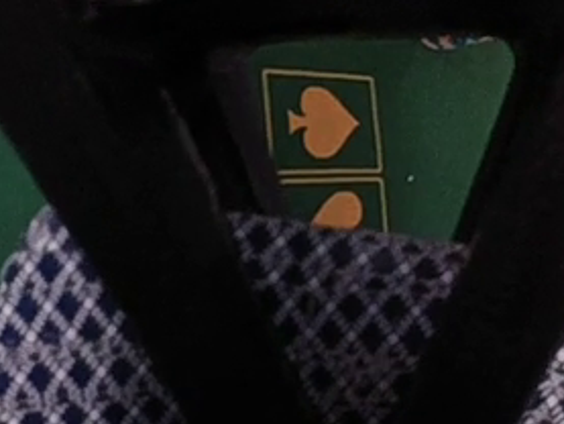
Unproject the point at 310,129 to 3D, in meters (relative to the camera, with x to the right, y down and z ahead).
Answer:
(0.012, -0.034, 0.285)

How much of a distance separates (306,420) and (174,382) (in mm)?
13

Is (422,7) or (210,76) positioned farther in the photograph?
(210,76)

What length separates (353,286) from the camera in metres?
0.07

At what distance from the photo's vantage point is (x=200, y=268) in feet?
0.19

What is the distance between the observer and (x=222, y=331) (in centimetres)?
6.0

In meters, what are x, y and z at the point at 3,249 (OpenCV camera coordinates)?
(-0.092, 0.011, 0.218)

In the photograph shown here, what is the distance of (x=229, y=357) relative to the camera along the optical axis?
0.06 m

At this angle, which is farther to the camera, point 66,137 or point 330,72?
point 330,72

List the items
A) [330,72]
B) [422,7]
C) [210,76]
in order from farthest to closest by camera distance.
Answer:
[330,72], [210,76], [422,7]

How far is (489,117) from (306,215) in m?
0.12

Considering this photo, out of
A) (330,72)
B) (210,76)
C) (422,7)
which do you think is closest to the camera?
(422,7)

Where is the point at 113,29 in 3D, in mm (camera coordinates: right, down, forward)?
(-14, -15, 54)

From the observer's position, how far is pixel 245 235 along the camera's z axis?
2.72 inches

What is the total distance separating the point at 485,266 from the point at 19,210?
0.20m

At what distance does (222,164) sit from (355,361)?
0.03m

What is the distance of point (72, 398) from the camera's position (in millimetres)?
65

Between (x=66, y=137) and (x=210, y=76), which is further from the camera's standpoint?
(x=210, y=76)

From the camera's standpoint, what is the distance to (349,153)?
11.55 inches

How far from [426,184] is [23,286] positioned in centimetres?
26.7

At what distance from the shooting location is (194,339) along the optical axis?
0.197ft

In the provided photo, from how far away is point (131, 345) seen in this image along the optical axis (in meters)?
0.07
